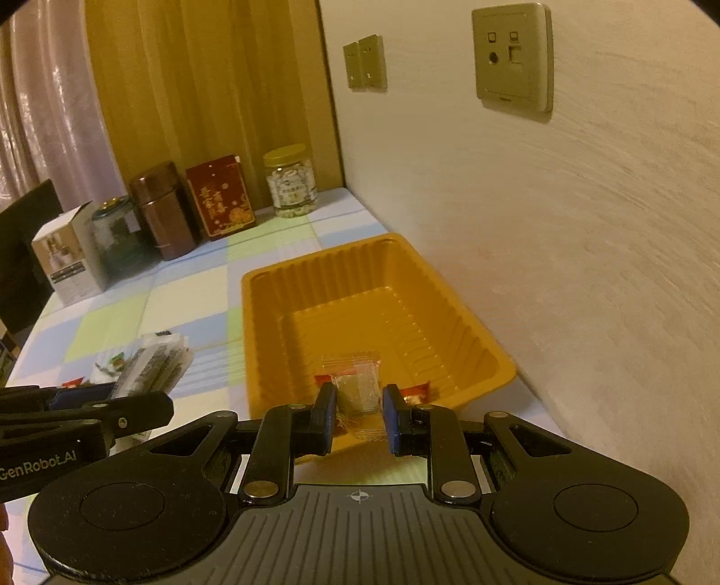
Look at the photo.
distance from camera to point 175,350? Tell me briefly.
About 17.5 cm from the camera.

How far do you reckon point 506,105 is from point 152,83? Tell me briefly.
Straight line: 68.9 cm.

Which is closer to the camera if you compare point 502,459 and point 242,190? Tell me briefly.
Point 502,459 sits closer.

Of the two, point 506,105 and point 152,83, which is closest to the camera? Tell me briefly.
Pretty sure it's point 506,105.

